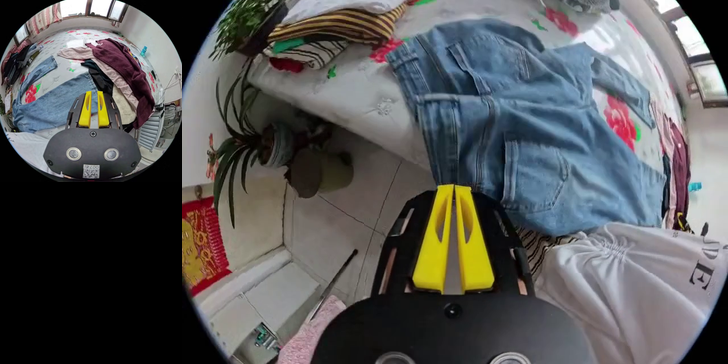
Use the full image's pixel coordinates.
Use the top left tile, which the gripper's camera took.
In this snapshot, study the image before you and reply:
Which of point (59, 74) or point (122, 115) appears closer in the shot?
point (122, 115)

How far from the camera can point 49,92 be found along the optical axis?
263mm

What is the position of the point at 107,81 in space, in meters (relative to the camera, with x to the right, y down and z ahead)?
(0.095, -0.064, 0.292)

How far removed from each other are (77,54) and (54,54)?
0.246m

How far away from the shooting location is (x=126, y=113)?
235 mm

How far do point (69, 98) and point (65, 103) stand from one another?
3.9 centimetres

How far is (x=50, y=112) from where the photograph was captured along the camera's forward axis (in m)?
0.238

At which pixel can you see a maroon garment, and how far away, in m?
[123, 71], 0.245 m

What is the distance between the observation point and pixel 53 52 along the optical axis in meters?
0.354

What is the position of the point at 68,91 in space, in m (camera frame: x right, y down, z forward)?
(-0.126, -0.007, 0.279)

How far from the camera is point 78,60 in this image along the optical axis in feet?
1.131

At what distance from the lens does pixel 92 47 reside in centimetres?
37.8

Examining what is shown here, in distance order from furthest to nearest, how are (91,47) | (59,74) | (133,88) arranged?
(91,47) > (59,74) > (133,88)

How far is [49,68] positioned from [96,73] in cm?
35.9

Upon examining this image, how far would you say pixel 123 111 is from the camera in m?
0.240

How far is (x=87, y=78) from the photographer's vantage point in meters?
0.301

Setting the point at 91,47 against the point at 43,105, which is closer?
the point at 43,105
